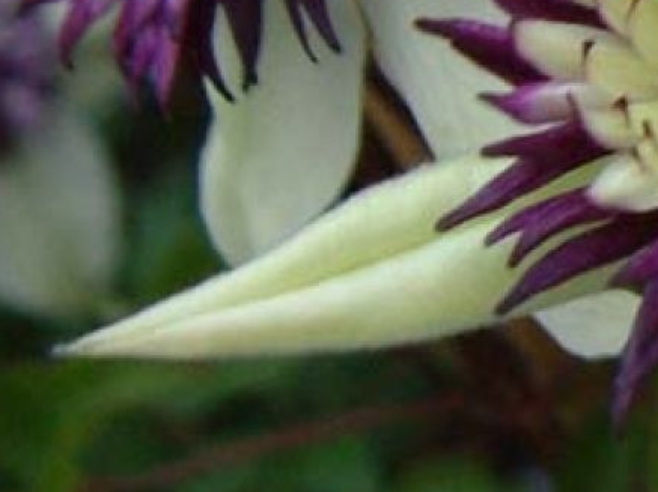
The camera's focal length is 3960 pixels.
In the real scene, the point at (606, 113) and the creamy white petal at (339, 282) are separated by 16 millimeters, point to point.
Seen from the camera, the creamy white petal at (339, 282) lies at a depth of 202 millimeters.
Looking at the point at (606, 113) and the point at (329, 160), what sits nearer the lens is the point at (606, 113).
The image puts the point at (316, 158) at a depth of 257 millimeters.
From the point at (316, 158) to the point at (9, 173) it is 128 millimeters.
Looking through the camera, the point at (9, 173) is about 378 millimeters away.
